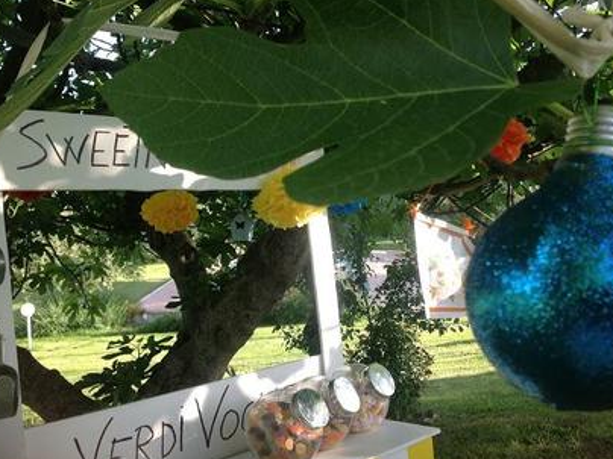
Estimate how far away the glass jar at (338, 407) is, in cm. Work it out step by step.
Edge pixels: (316, 377), (331, 449)
Actual span ≈ 12.1 cm
Apparent span = √((331 - 316)² + (449 - 377)²) = 74 px
Focal length ≈ 750 px
Depth = focal length · actual span / apparent span = 750 · 12.1 / 74 = 122.6 cm
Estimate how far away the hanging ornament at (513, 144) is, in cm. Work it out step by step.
Edge pixels: (523, 123), (500, 162)
Actual span ≈ 3.5 cm
Apparent span = √((523 - 500)² + (162 - 123)²) = 45 px
Depth = focal length · actual span / apparent span = 750 · 3.5 / 45 = 58.3 cm
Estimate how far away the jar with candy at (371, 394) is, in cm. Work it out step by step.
Edge pixels: (370, 363), (369, 430)
Actual span ≈ 11.9 cm
Apparent span = √((370 - 369)² + (430 - 363)²) = 67 px
Depth = focal length · actual span / apparent span = 750 · 11.9 / 67 = 133.2 cm
